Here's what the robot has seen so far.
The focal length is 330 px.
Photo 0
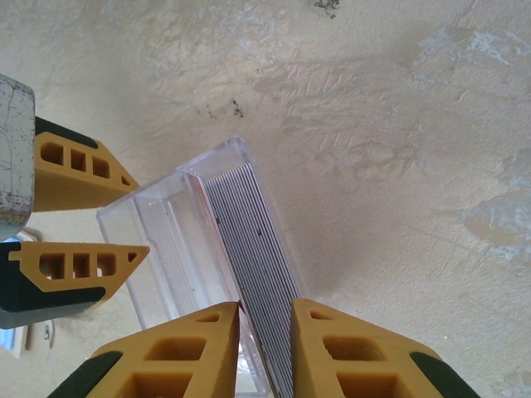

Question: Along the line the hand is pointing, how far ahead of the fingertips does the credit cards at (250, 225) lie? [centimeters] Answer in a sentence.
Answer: The fingertips would draw even with the credit cards at (250, 225) after a forward move of 2.2 centimeters.

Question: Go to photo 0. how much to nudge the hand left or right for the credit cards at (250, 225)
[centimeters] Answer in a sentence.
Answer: For the fingers to line up with the credit cards at (250, 225), the hand should shift 0.5 centimeters left.

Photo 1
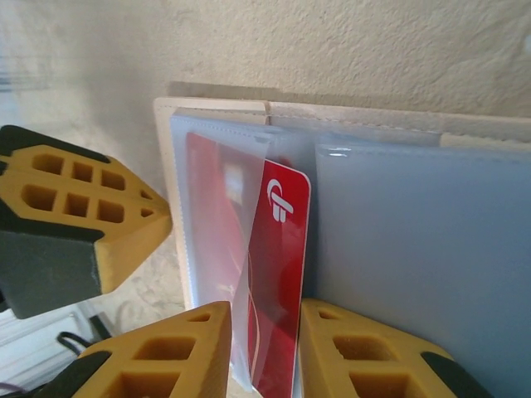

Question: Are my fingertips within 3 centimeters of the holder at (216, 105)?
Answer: no

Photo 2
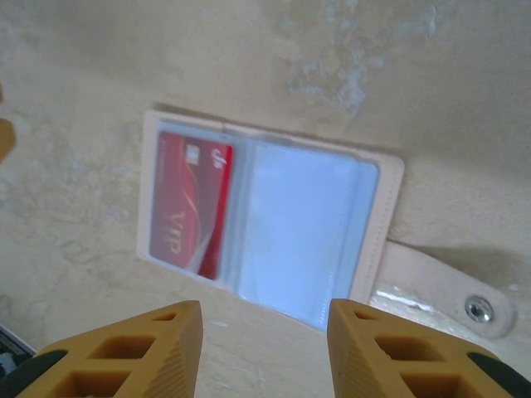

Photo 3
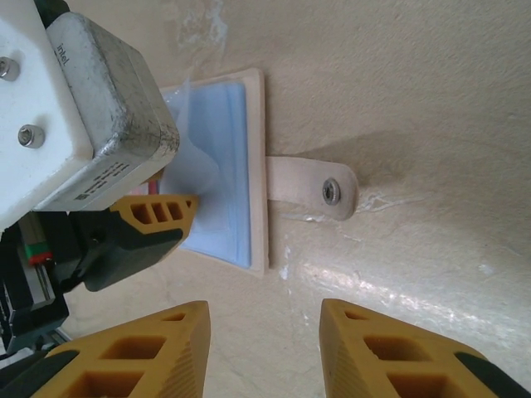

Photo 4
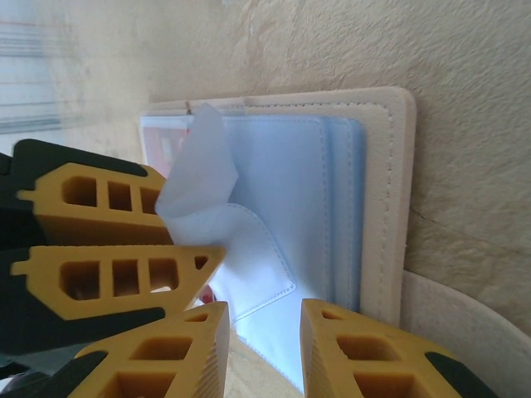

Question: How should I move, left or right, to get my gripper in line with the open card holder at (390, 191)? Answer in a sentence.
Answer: Measured against the claw, the open card holder at (390, 191) lies right.

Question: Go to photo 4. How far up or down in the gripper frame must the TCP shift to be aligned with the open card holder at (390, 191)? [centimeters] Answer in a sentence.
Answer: In the end effector frame, the vertical misalignment between the approach axis and the open card holder at (390, 191) is 4.0 centimeters up.

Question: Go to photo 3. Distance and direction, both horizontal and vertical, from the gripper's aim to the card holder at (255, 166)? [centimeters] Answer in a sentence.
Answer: For a straight-on approach to the card holder at (255, 166), shift the end effector 0.6 centimeters left and 1.2 centimeters up.

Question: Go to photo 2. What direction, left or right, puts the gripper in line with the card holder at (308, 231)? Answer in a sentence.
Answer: To center on the card holder at (308, 231), the arm must translate right.

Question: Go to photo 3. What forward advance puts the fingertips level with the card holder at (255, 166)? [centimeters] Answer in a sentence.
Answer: Measured along the approach axis, the fingertips are short of the card holder at (255, 166) by 8.5 centimeters.

